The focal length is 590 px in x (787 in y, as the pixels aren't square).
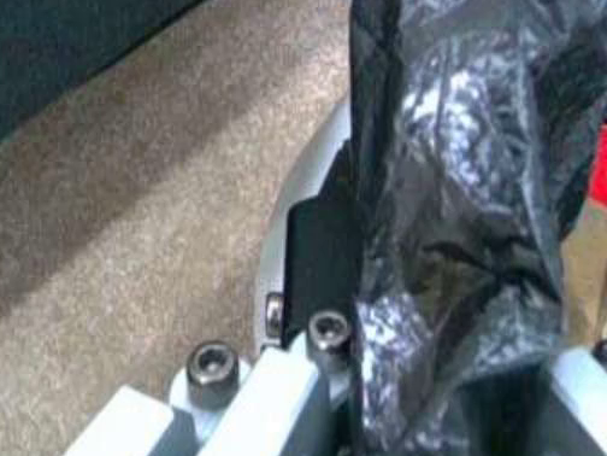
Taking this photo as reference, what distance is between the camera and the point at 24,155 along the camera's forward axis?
1.387ft

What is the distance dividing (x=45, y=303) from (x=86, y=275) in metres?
0.03

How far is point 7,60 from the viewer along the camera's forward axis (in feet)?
0.65

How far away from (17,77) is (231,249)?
0.25 meters

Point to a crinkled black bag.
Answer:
[475,120]

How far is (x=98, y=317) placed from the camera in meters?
0.41

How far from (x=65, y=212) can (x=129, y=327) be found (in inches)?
3.06

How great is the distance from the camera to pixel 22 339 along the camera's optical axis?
0.39 m

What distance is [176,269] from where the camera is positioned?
0.43 m

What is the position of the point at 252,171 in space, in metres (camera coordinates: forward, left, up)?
(0.467, 0.041, 0.034)

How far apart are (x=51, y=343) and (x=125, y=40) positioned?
21.1cm

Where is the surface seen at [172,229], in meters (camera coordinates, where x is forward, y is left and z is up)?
(0.437, 0.097, -0.001)

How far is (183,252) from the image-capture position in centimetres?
43.5

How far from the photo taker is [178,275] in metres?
0.43

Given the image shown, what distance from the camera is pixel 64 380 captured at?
1.285 ft
